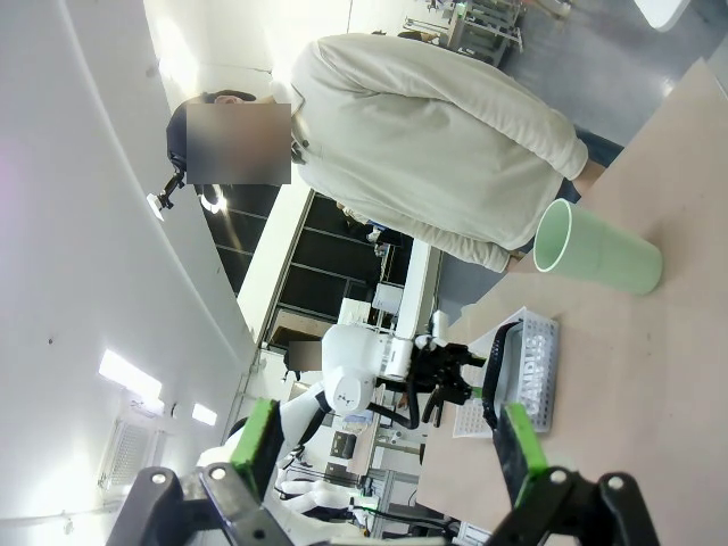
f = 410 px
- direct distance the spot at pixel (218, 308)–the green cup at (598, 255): 397.1 centimeters.
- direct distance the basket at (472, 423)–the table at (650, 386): 49.7 centimeters.
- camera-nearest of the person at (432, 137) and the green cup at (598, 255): The green cup.
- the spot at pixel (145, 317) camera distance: 257.4 centimeters.
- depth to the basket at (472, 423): 84.0 centimeters.
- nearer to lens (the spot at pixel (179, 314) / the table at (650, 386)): The table at (650, 386).
